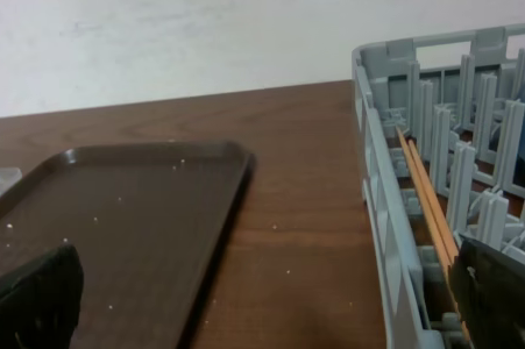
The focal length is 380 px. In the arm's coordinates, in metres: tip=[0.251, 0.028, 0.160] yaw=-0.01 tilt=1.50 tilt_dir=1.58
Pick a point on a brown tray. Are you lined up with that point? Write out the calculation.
Brown tray: pixel (133, 201)
Spot straight below the gripper: below the picture
Gap right in the picture ≈ -0.179 m
Gap up in the picture ≈ 0.267 m
Picture right, in the arm's axes = (cos(yaw), sin(yaw)) = (cos(-0.01), sin(-0.01)) = (1.000, -0.010)
Picture up, in the arm's axes = (-sin(yaw), cos(yaw)) = (0.010, 1.000)
Move = gap right × picture right + gap up × picture up = -0.179 × (1.000, -0.010) + 0.267 × (0.010, 1.000) = (-0.176, 0.269) m
New position = tip + move = (0.251, 0.028) + (-0.176, 0.269) = (0.075, 0.297) m
Length of the move = √((-0.176)² + 0.269²) = 0.321 m
Lined up (within 0.02 m)? 0.321 ≥ 0.02, so no
